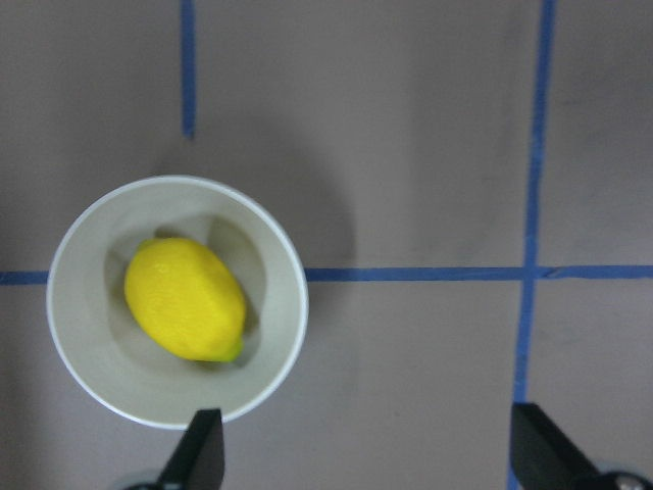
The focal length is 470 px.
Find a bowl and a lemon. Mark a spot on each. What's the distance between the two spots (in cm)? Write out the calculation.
Bowl: pixel (157, 388), depth ≈ 31.1 cm
Lemon: pixel (185, 298), depth ≈ 29.0 cm
Gap in the image plane ≈ 6.6 cm
Depth gap = 31.1 - 29.0 = 2.1 cm
Straight-line distance = √(gap in the image plane² + depth gap²) = √(6.6² + 2.1²) = 6.9 cm
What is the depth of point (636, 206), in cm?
34.0
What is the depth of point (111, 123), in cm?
32.7
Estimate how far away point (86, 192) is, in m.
0.335
